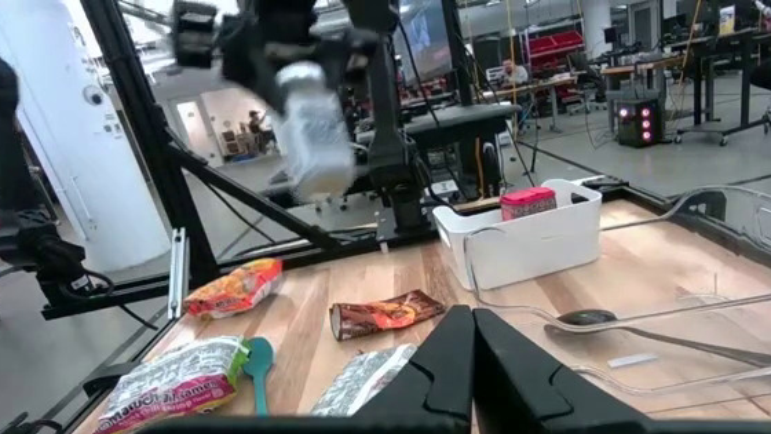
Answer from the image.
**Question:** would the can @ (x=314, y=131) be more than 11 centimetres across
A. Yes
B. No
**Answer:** B

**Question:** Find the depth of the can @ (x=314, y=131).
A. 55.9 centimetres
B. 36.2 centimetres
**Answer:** B

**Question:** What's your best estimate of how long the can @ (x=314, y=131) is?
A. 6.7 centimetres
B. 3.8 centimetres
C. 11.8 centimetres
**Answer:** C

